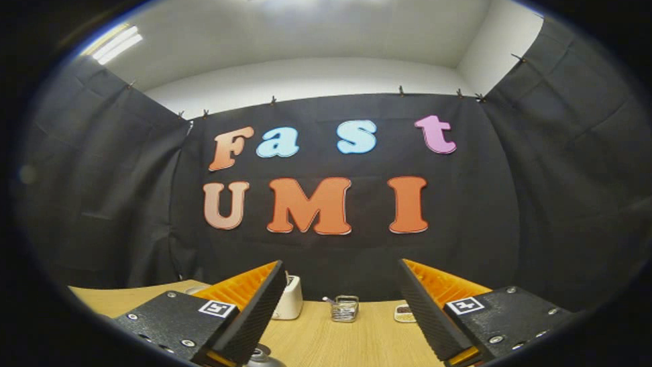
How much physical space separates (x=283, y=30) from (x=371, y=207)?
5.245 feet

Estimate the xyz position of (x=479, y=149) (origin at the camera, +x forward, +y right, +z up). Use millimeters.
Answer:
(927, 796, 205)

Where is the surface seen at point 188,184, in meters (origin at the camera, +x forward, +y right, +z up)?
(1.061, -0.774, 0.000)

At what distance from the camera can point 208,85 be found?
57.69 inches

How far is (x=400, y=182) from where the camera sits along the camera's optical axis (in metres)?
0.941

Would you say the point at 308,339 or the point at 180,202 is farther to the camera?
the point at 180,202

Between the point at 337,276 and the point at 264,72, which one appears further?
the point at 264,72

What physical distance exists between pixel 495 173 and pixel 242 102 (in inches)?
64.24

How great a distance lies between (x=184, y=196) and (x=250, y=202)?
1.362 ft

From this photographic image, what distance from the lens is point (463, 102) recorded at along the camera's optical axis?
1028 millimetres

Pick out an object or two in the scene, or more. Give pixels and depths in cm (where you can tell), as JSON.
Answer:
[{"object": "wooden table", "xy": [328, 346], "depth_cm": 45.0}, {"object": "small clear glass cup", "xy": [345, 308]}, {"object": "bottle", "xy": [264, 366]}]

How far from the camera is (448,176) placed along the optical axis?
918 mm

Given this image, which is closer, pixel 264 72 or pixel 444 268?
pixel 444 268

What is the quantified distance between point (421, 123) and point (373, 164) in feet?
1.218

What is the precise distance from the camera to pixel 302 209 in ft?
3.180

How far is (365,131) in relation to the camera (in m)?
1.034

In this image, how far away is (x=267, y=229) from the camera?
97.3cm

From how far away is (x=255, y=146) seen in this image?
3.619ft
